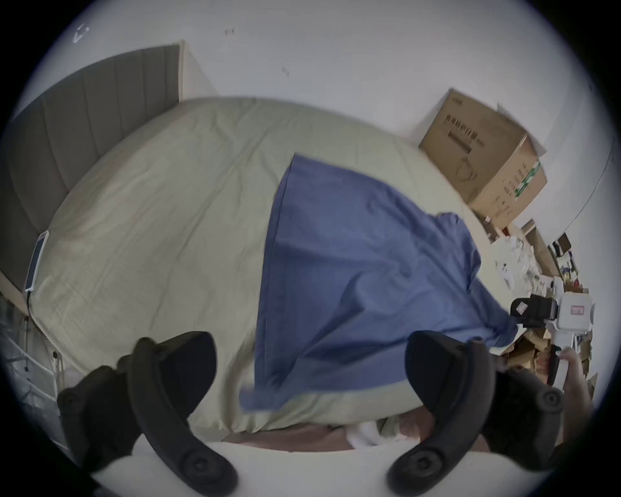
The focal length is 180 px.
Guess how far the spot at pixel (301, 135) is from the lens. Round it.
Approx. 50 centimeters
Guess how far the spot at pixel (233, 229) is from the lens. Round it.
Approx. 25 centimeters
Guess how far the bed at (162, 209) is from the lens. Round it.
Approx. 24 centimeters
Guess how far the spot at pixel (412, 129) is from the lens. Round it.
Approx. 90 centimeters
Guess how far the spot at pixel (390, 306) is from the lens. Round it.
Approx. 25 centimeters
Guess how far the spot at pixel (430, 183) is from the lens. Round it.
Approx. 59 centimeters
